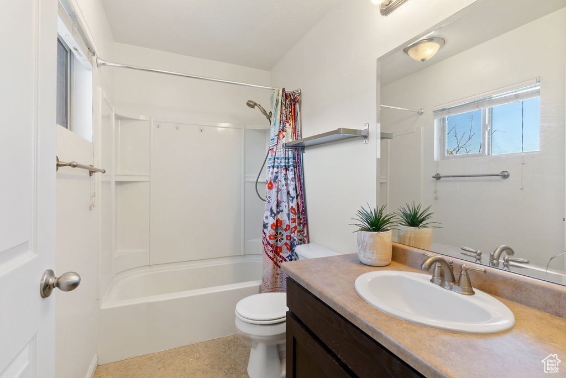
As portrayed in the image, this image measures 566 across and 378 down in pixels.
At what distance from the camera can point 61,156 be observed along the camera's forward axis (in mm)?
1093

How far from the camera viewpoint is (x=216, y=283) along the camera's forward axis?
2.67 m

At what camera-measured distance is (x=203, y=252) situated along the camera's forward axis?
105 inches

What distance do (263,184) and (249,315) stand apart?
1568 mm

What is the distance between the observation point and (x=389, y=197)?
4.58 ft

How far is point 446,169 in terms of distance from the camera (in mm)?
1119

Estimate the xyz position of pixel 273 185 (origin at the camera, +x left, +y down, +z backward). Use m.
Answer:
(0.08, -0.03, -2.17)

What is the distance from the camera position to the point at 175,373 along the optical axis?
1.63 m

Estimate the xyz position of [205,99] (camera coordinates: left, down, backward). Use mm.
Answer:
(798, -923, -2691)

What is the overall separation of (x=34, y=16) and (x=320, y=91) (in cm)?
168

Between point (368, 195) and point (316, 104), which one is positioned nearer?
point (368, 195)

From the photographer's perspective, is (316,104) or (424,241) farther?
(316,104)

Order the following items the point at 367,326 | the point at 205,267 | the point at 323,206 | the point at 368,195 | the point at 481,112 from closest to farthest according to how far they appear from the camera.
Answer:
the point at 367,326 → the point at 481,112 → the point at 368,195 → the point at 323,206 → the point at 205,267

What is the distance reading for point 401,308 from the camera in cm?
100

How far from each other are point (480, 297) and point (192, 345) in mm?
1879

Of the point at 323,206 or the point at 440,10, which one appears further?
the point at 323,206

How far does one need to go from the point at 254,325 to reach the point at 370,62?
1645mm

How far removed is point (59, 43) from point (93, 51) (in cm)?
25

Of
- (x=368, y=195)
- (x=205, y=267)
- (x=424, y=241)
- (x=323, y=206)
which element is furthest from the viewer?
(x=205, y=267)

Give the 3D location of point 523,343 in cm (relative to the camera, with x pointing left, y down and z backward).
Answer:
(-58, 37, -62)

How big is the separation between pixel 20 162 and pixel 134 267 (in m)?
2.19

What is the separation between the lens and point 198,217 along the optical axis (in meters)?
2.65

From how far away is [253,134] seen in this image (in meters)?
2.86
